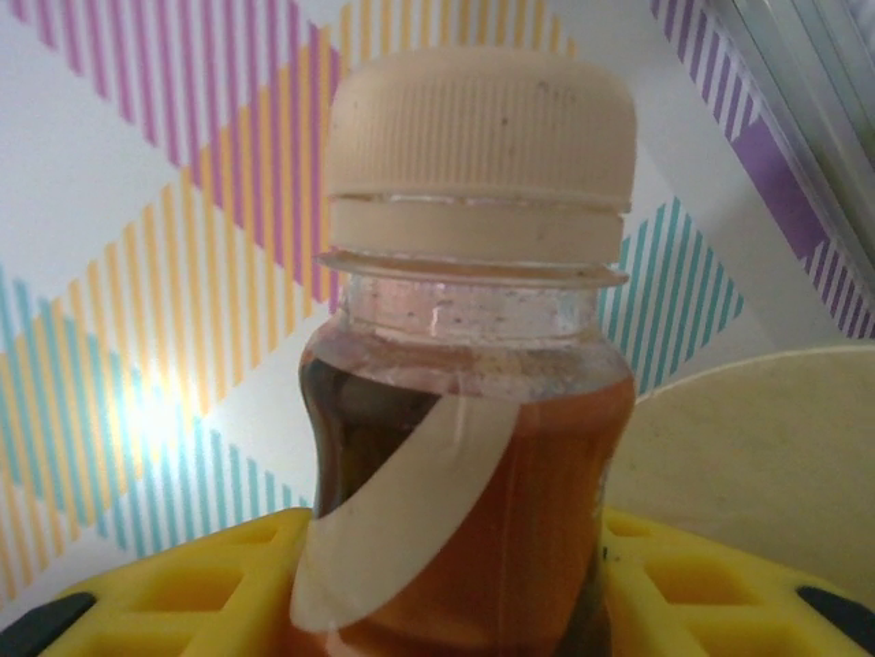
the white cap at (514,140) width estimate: 1 in
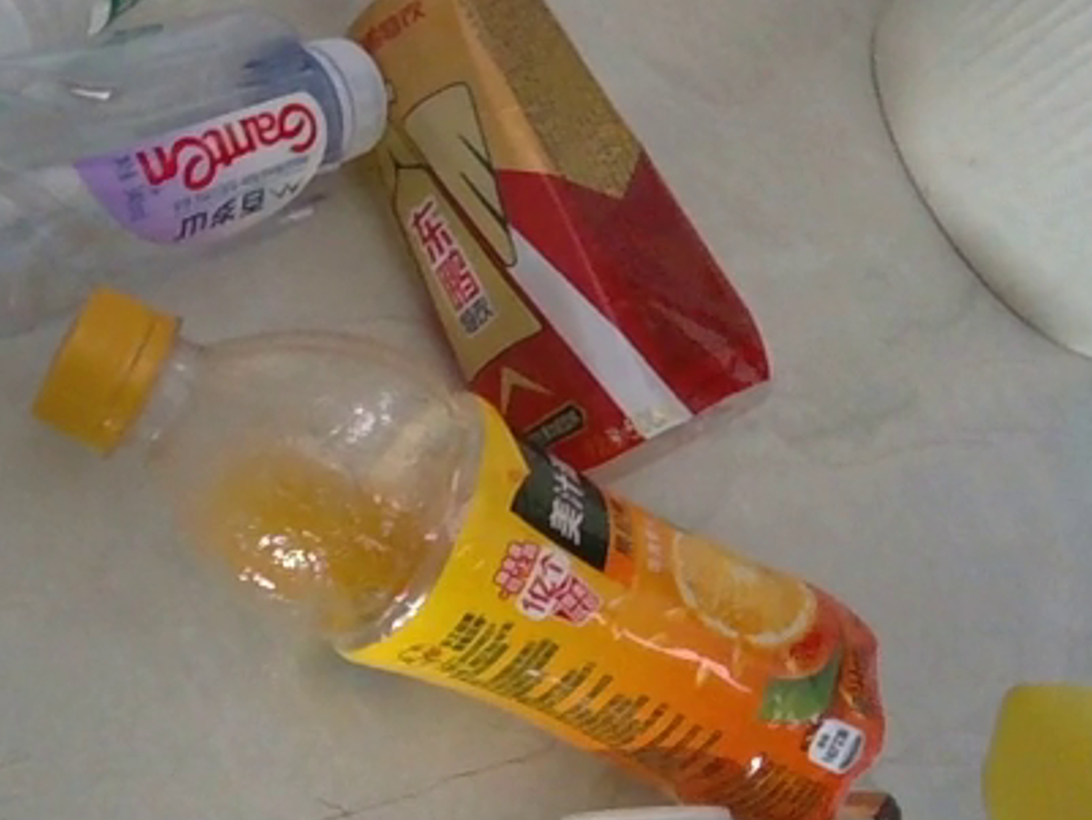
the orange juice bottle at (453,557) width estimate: 2 in
